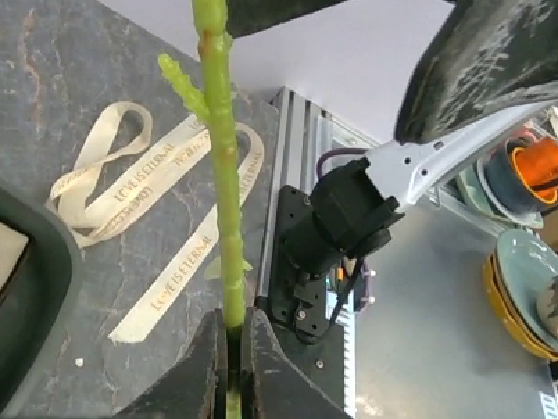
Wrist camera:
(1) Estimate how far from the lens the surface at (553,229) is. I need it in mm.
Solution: The camera is 2588 mm from the surface at (553,229).
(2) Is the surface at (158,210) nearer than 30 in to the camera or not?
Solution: yes
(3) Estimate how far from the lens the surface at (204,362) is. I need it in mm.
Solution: 100 mm from the camera.
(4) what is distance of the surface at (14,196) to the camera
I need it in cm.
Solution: Close to 39.7 cm.
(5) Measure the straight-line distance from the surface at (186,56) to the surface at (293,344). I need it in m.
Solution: Straight line: 0.418 m.
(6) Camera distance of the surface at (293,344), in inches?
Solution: 21.8 in.
